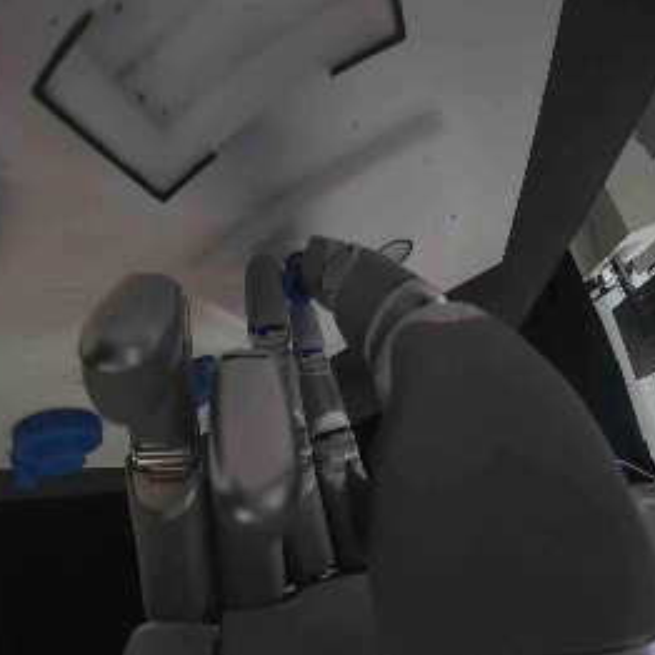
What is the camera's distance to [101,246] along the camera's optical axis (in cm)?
10.0

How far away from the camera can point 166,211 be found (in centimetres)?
10.3

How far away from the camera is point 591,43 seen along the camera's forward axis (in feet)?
0.29

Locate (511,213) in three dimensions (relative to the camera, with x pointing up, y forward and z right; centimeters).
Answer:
(5.9, 18.2, 10.9)

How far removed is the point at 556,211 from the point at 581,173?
0.04 m

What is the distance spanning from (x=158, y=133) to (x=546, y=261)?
13.11 inches

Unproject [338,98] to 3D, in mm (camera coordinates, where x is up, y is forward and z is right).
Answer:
(53, 91, 1)

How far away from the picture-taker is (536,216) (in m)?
0.20

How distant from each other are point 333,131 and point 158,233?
63mm

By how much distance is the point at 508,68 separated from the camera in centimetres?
9.4

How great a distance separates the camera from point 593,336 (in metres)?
1.19

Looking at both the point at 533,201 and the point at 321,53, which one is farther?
the point at 533,201

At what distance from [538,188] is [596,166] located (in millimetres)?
51

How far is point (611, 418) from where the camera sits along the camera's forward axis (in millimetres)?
1073

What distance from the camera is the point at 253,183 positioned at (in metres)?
0.11

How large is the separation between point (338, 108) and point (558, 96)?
100 mm

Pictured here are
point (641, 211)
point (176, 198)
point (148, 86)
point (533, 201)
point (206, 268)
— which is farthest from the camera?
point (641, 211)

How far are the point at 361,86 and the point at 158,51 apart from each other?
5.5 centimetres

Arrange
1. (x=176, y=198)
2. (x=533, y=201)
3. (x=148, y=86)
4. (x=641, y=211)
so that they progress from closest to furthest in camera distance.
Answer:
1. (x=148, y=86)
2. (x=176, y=198)
3. (x=533, y=201)
4. (x=641, y=211)

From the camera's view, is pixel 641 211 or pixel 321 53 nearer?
pixel 321 53

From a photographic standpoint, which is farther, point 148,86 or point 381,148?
point 381,148

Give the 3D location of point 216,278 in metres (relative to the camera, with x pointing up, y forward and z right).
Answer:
(0.016, 0.137, -0.046)

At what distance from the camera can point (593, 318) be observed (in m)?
1.20
